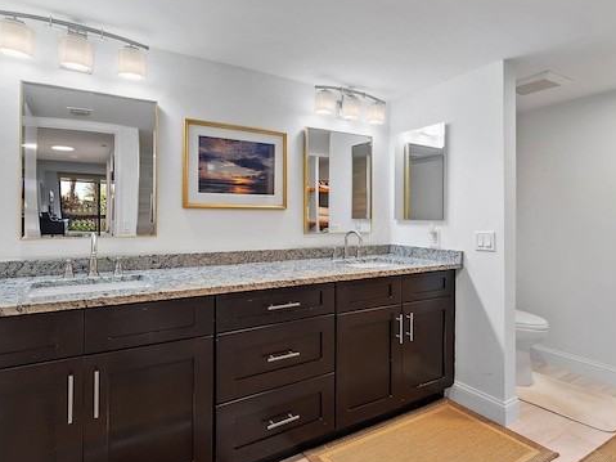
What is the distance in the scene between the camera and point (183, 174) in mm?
2225

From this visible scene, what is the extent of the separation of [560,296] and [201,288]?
9.95ft

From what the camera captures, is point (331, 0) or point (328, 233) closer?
point (331, 0)

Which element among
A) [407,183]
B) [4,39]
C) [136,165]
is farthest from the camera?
[407,183]

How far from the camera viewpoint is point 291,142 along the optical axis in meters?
2.66

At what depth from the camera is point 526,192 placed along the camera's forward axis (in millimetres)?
3469

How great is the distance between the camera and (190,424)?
1.62 meters

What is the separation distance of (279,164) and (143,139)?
35.8 inches

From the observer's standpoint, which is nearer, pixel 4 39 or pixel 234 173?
pixel 4 39

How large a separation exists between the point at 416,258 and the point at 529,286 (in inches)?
50.3

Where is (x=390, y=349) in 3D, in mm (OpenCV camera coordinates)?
(478, 696, 2308)

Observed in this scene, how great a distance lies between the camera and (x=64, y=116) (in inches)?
73.5

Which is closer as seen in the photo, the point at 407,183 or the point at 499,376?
the point at 499,376

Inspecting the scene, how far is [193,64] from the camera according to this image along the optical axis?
223 cm

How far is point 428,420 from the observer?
240 centimetres

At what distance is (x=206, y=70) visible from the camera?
89.6 inches

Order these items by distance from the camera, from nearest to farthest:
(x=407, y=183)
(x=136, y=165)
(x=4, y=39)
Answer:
(x=4, y=39) → (x=136, y=165) → (x=407, y=183)

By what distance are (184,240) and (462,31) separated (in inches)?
75.4

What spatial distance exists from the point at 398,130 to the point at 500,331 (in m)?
1.63

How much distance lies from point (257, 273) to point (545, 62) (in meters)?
2.16

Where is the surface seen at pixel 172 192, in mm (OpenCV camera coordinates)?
(-812, -232, 2201)

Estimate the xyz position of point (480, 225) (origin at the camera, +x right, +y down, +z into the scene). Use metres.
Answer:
(1.09, -0.04, 2.50)

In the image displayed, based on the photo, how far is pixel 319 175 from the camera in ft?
9.16
